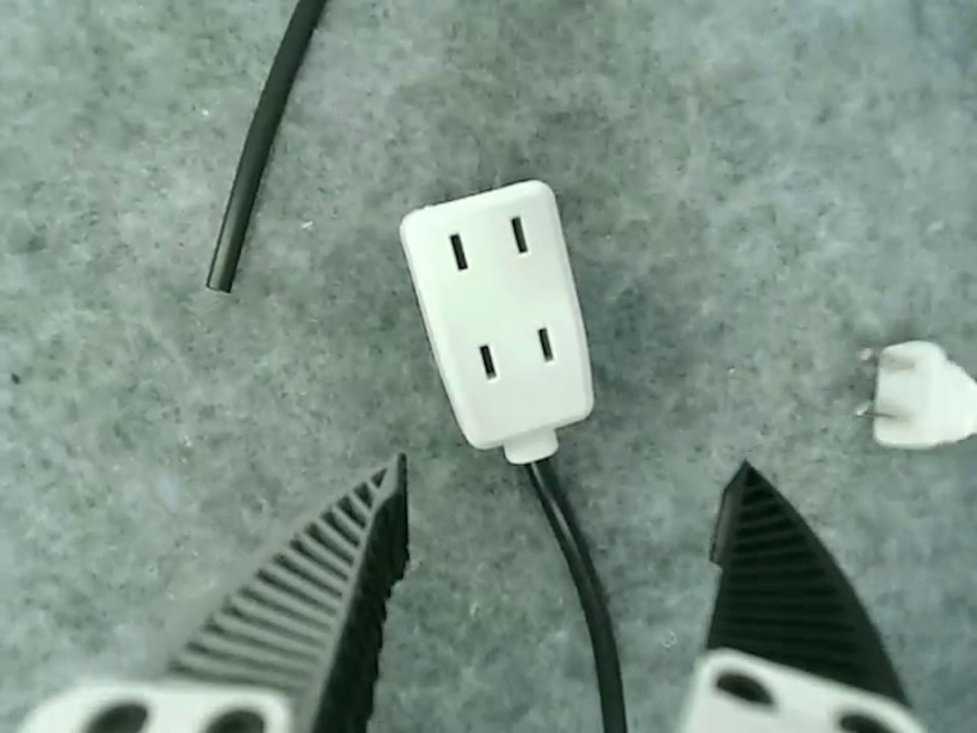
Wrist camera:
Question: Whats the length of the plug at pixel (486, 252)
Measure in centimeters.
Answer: About 5.6 centimeters

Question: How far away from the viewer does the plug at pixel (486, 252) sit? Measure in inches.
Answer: About 5.1 inches

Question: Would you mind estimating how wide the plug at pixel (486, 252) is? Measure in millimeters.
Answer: About 30 millimeters

